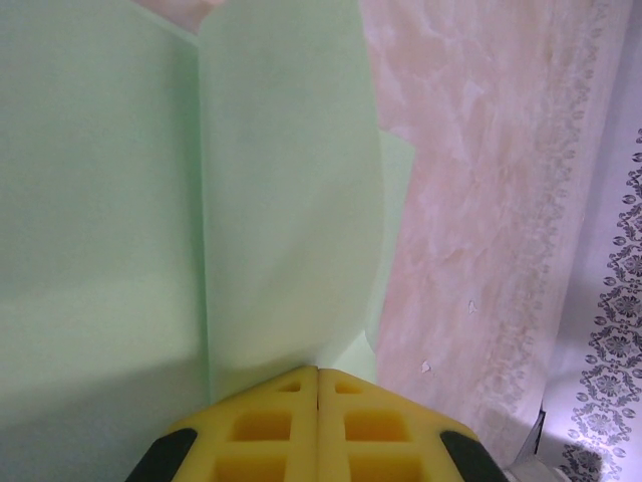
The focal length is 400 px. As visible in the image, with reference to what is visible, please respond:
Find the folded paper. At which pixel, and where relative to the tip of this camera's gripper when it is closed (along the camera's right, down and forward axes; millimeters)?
[151, 201], offset (-25, -41, -35)

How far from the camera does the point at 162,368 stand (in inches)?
2.59

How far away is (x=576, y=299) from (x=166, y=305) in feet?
2.22

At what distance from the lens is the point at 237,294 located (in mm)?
73

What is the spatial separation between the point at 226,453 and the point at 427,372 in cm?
12.6

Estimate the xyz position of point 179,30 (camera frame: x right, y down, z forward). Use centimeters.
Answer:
(-2.0, -3.1, 5.7)

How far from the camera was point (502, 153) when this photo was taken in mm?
189

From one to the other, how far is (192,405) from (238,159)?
4.5 cm

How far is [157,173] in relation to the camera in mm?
59

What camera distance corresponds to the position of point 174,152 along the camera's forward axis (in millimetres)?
60

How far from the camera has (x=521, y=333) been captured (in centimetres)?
32.5

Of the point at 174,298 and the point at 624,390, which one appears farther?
the point at 624,390

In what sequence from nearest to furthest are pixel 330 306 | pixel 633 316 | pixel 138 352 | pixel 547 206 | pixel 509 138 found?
pixel 138 352 < pixel 330 306 < pixel 509 138 < pixel 547 206 < pixel 633 316

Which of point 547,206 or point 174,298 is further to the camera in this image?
point 547,206

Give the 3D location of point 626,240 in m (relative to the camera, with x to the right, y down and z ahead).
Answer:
(0.443, -0.006, 0.553)

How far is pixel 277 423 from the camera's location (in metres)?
0.07

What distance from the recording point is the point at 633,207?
0.55 meters

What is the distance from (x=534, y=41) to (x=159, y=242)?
21.7 centimetres
